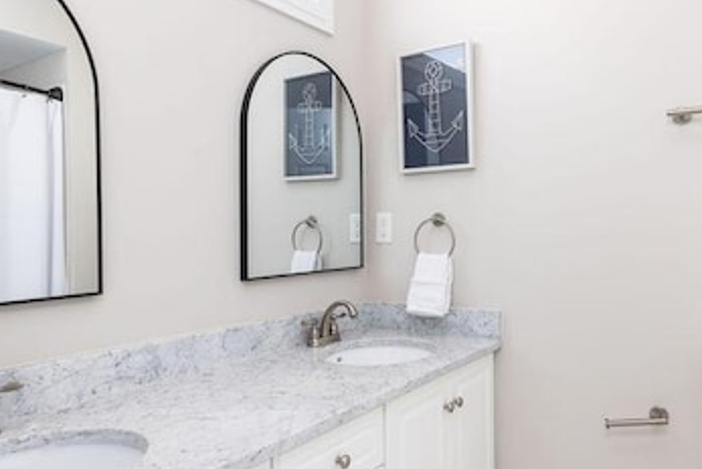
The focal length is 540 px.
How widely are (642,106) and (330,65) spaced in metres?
1.09

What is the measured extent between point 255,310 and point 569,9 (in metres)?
1.42

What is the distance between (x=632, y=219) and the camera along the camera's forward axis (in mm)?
1621

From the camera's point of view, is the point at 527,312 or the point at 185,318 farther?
the point at 527,312

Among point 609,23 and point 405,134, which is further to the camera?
point 405,134

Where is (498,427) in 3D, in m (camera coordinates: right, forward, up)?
(0.53, 1.87, -0.69)

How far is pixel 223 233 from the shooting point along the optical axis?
1.62 meters

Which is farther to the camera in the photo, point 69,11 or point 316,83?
point 316,83

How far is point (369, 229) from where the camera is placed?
2175 millimetres

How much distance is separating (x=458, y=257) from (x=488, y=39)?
79cm

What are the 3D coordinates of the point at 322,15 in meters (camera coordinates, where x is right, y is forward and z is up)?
(-0.09, 1.98, 0.79)

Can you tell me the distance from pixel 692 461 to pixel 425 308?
3.07 ft

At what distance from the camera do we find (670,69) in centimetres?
157

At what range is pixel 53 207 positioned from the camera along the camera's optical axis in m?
1.24

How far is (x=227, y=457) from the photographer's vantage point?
0.92 m

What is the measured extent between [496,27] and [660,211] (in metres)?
0.85

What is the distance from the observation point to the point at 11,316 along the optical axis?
1.19 metres

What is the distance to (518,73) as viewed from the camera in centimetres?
184

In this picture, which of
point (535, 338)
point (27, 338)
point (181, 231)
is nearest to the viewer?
point (27, 338)

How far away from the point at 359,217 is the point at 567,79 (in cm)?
90

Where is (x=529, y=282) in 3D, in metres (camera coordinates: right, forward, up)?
(0.62, 1.81, -0.17)

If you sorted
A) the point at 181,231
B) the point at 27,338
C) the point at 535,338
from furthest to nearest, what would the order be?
the point at 535,338
the point at 181,231
the point at 27,338

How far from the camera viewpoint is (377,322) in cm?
213
